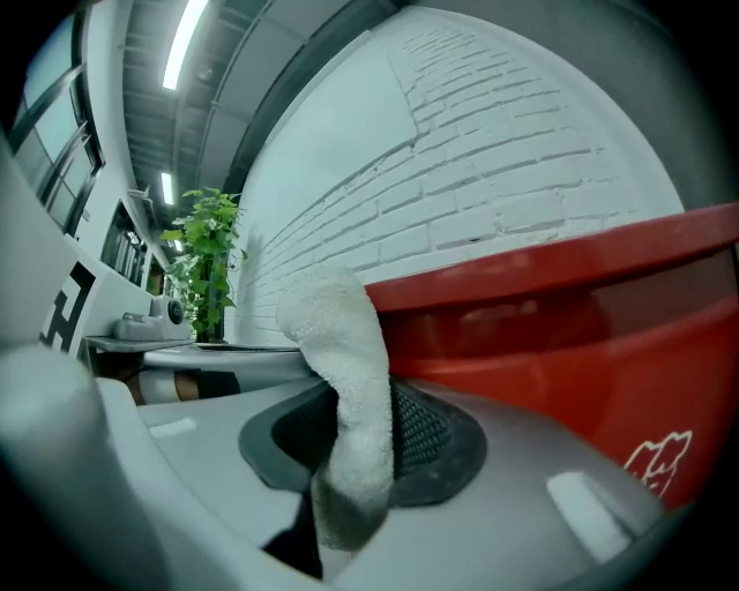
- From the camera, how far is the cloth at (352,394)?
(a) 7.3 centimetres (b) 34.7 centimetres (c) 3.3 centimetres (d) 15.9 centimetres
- a
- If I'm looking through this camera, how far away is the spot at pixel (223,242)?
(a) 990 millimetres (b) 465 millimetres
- a
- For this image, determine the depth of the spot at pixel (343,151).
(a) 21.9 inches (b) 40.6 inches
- a
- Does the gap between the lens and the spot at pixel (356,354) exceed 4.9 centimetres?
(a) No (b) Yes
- b
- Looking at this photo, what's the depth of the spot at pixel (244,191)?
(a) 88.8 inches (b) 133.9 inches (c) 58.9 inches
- a
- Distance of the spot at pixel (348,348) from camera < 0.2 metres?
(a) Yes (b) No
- a
